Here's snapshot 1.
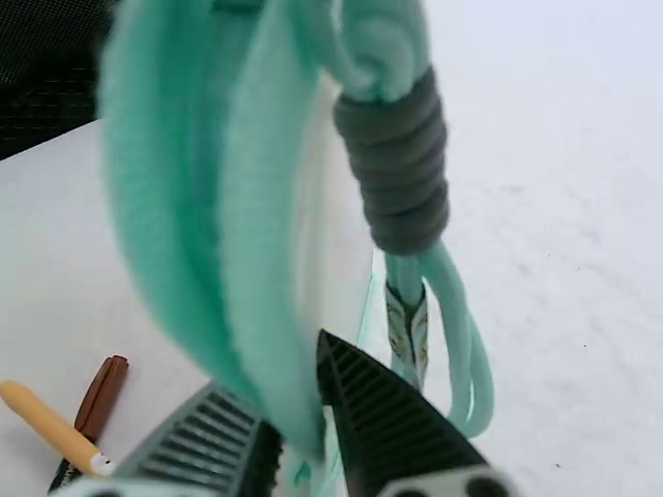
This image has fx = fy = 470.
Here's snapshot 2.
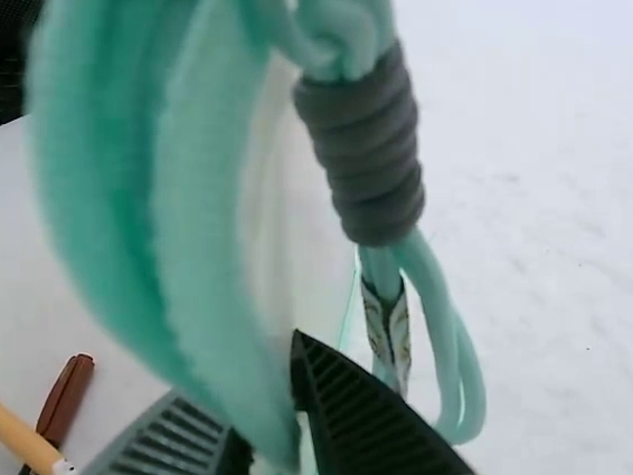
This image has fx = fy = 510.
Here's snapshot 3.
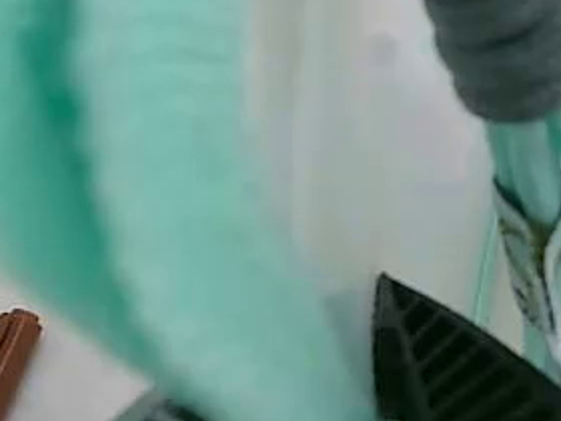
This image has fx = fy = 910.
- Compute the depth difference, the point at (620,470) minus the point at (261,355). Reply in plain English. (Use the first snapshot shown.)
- Approximately 0.104 meters.
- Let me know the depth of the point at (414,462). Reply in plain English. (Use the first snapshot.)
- I'd say 0.080 meters.
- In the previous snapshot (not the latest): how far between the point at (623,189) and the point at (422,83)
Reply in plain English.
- It's about 0.113 meters.
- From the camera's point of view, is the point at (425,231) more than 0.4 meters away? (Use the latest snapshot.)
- nope
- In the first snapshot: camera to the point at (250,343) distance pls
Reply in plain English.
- Maybe 0.086 meters.
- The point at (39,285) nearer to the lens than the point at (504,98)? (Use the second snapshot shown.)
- yep
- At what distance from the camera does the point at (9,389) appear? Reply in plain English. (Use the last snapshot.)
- Looks like 0.229 meters.
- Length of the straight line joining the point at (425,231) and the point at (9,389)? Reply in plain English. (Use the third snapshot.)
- Close to 0.106 meters.
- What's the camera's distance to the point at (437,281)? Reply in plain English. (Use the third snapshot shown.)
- Maybe 0.226 meters.
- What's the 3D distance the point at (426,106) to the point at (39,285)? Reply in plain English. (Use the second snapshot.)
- It's about 0.218 meters.
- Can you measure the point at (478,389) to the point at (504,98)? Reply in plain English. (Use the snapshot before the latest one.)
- It comes to 0.156 meters.
